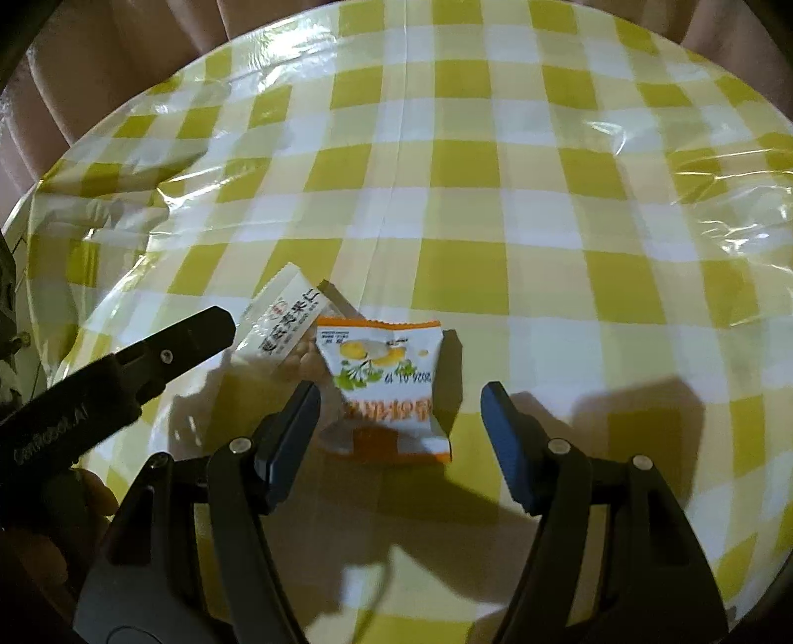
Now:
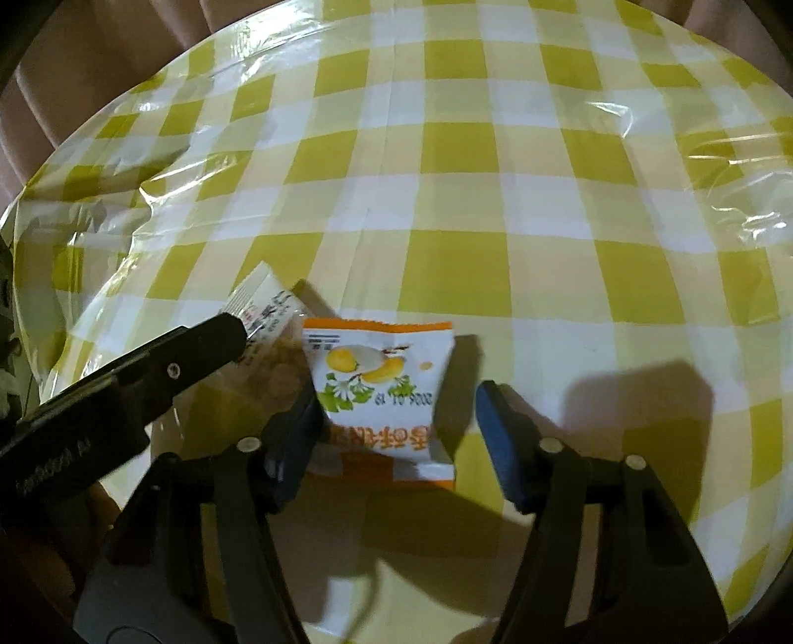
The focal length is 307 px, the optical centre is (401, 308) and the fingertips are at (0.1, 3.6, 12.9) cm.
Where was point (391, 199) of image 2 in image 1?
[403, 210]
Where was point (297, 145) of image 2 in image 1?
[315, 156]
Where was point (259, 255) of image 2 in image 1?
[284, 257]
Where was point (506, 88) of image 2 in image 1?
[508, 107]
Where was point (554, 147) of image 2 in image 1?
[551, 164]
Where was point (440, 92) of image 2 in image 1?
[449, 110]
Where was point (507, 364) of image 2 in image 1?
[503, 356]
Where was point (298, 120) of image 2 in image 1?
[315, 131]
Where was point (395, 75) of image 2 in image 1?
[407, 92]
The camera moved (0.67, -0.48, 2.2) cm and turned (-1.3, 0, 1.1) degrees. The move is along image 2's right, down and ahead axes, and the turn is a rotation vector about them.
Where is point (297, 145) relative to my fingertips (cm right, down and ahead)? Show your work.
In image 1: (315, 156)
Lens distortion: too large to triangulate
Estimated depth ≈ 23.5 cm
Right of the camera ≈ -9.3 cm
Down from the camera ≈ -14.6 cm
From the fingertips = (right, down, depth) - fingertips = (-9.3, -14.6, 23.5) - (0.1, 3.6, 12.9) = (-9.4, -18.2, 10.6) cm
Would closing now pinch that exact spot? no
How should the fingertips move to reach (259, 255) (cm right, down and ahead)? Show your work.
In image 1: (284, 257)
Lens distortion: too large to triangulate
Estimated depth ≈ 18.7 cm
Right of the camera ≈ -9.5 cm
Down from the camera ≈ -3.5 cm
From the fingertips = (right, down, depth) - fingertips = (-9.5, -3.5, 18.7) - (0.1, 3.6, 12.9) = (-9.6, -7.1, 5.8) cm
Would closing now pinch that exact spot? no
